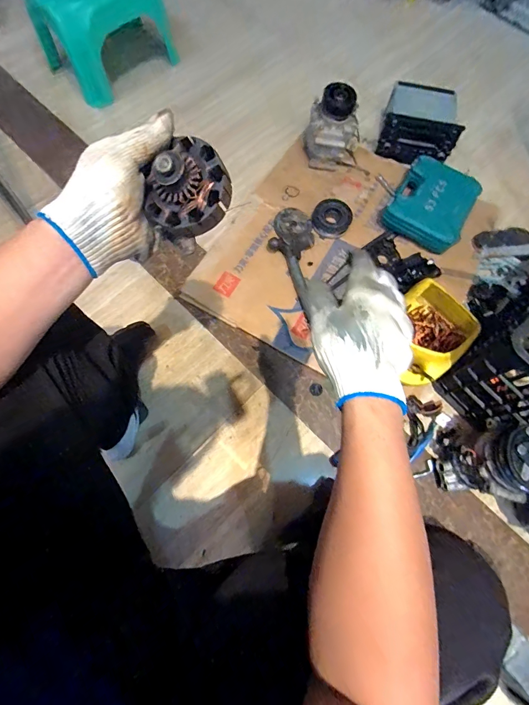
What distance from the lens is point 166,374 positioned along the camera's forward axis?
0.825m

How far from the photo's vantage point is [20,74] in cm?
112.2

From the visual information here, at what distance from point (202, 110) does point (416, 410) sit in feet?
3.681

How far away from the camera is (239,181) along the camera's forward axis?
1014 mm

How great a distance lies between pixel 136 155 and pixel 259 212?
72.9cm

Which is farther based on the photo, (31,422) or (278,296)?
(278,296)

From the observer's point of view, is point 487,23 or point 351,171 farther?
point 487,23

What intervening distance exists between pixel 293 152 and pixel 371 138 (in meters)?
0.272

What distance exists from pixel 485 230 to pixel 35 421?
1166 millimetres

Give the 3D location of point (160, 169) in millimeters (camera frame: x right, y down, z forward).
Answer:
(-82, -143, 274)

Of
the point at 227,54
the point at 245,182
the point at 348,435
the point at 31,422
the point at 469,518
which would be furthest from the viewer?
the point at 227,54

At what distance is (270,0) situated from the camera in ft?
4.933

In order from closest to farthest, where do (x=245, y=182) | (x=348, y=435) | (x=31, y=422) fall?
(x=348, y=435)
(x=31, y=422)
(x=245, y=182)

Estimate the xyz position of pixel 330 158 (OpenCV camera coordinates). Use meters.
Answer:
(0.199, -0.584, 1.048)

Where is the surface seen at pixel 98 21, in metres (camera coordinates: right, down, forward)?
(-0.486, -0.970, 1.022)

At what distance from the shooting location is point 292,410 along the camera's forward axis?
0.811 m

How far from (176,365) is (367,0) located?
174.7 cm

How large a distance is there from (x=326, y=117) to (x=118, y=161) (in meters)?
0.907

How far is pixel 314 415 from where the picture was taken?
0.809m

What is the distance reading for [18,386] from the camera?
1.176ft

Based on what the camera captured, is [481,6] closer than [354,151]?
No

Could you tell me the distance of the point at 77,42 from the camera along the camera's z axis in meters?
1.069

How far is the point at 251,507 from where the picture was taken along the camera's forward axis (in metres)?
0.740
